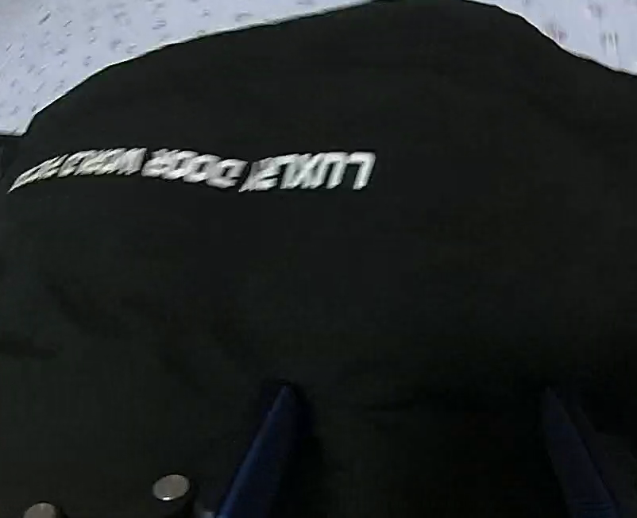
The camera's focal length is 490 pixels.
**From the camera, how far is the spot at pixel (226, 2)? Give it in millimetres. Leave out the unit.**
319

**Hey, which is nearer the camera, the spot at pixel (160, 276) or the spot at pixel (77, 41)?**
spot at pixel (160, 276)

**Measured from the camera, is the spot at pixel (36, 84) farther than the spot at pixel (63, 13)?**
No.

**Say the depth of the spot at pixel (188, 247). Give it in millimetres. Leave out the unit.**
136

**What's the straight distance from the spot at pixel (77, 41) over to the spot at pixel (36, 84)? Give it in millimetres. Leave out the unit.**
53

**From where this photo was taken, how far away is the spot at pixel (171, 11)? Give it in millimetres. Leave out the unit.**
341

